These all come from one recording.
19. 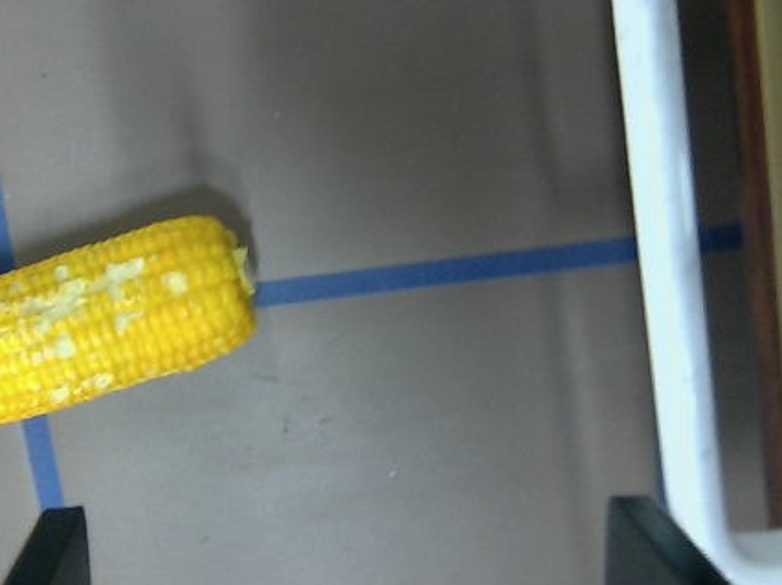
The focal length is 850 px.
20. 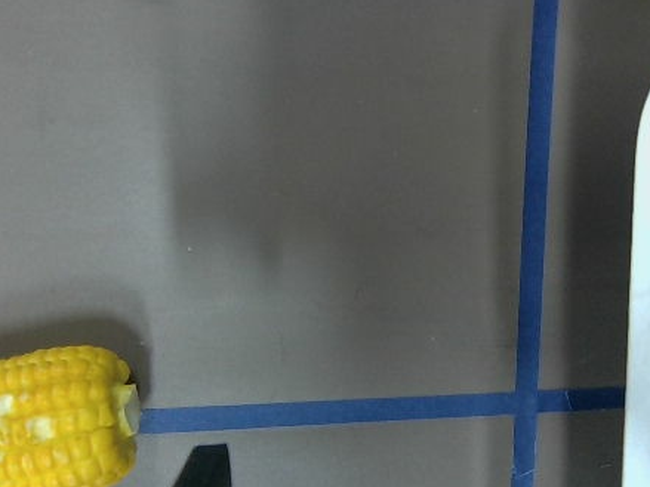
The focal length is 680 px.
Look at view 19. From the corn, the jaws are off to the right as seen in the photo.
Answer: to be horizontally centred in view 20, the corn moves right.
